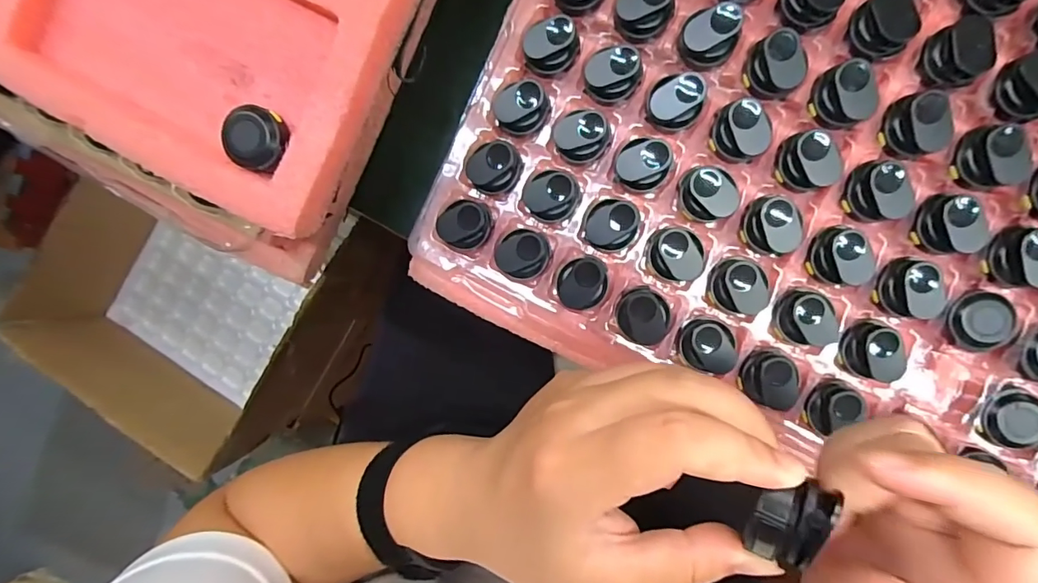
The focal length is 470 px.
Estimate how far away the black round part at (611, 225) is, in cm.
25.6
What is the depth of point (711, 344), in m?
0.244
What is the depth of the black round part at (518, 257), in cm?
26.5
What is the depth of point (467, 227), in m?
0.261
